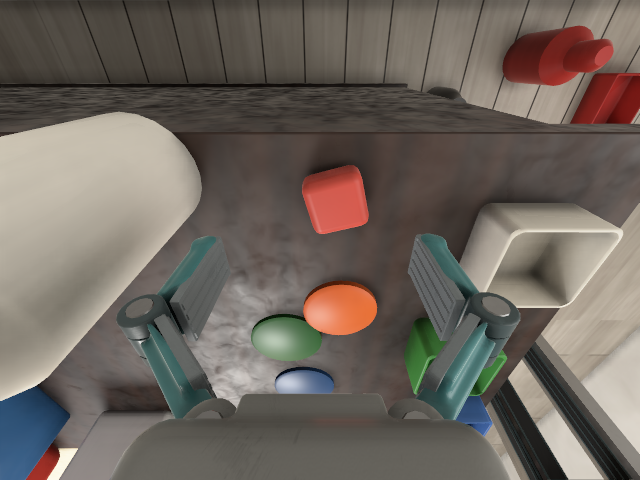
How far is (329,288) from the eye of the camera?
0.961 feet

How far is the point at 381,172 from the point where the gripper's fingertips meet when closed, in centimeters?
12.5

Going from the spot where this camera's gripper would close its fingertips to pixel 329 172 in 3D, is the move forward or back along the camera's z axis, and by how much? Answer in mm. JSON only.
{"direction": "forward", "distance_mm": 77}

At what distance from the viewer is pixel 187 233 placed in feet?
0.86

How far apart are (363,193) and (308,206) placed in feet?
0.15

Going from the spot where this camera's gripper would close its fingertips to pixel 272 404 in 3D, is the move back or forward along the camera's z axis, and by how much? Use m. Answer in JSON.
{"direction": "back", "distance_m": 0.080}

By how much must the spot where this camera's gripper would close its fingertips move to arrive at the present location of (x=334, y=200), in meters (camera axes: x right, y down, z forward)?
(0.013, -0.039, 0.073)

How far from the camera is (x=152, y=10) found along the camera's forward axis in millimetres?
819

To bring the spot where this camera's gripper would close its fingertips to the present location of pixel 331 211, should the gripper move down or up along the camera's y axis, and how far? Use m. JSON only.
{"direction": "up", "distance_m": 0.031}

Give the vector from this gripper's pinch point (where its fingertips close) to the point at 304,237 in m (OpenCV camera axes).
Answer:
(-0.015, -0.010, 0.129)

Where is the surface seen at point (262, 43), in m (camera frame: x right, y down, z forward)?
(-0.192, -0.655, 0.864)

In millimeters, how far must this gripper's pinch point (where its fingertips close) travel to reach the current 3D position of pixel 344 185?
85

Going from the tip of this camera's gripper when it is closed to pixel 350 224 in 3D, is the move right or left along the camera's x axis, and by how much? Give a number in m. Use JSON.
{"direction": "right", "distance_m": 0.027}

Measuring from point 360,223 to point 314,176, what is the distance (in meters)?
0.06

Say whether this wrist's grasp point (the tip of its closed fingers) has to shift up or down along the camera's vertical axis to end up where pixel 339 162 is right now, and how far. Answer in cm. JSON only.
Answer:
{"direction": "up", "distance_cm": 7.4}

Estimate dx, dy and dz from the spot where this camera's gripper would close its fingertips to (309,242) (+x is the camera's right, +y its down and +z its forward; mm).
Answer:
(-10, -5, 132)

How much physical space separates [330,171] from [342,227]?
48 mm

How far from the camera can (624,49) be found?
870 mm

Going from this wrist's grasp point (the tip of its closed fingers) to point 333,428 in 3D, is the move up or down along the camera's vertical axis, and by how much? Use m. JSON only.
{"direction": "down", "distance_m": 0.028}

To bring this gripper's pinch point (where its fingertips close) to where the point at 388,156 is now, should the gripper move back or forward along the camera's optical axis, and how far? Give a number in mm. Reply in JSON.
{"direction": "forward", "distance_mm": 83}
